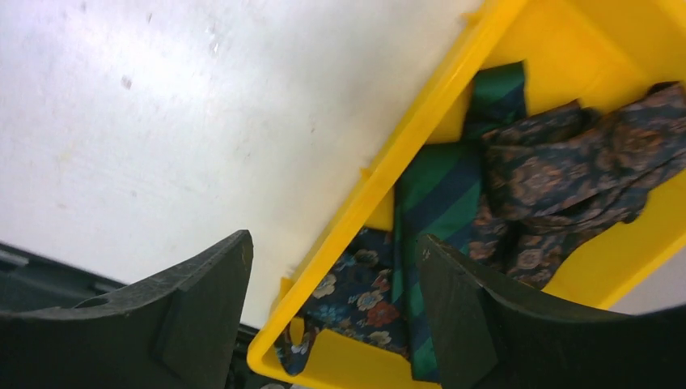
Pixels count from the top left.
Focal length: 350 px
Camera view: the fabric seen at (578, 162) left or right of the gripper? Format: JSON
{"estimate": "right"}
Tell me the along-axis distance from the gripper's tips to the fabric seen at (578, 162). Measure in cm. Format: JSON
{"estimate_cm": 8.5}
